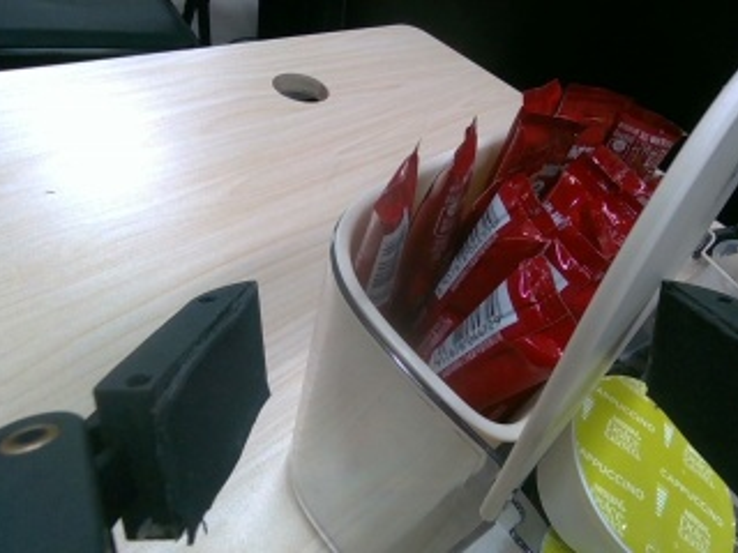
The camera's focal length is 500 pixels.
Find the distance between the spot at pixel (116, 169) and the camera. I need it in millimetres.
About 320 millimetres.
What's the as-the-crow-flies distance from the spot at pixel (307, 415) to the spot at pixel (162, 413)? I need it in millimetres.
About 114 millimetres.
How far would I have to move to get from the spot at pixel (425, 408) to the spot at pixel (199, 148) in a straight line? I need it in millimetres.
About 300 millimetres.
Looking at this photo, what's the depth of the spot at pixel (448, 464)? I need it in millimetres.
About 111 millimetres.
I wonder if the spot at pixel (160, 56) is further away from the camera than the spot at pixel (162, 413). Reply YES or NO.
YES.
Can you tell how far the spot at pixel (307, 415) is from the camera? I need it in millimetres.
About 175 millimetres.
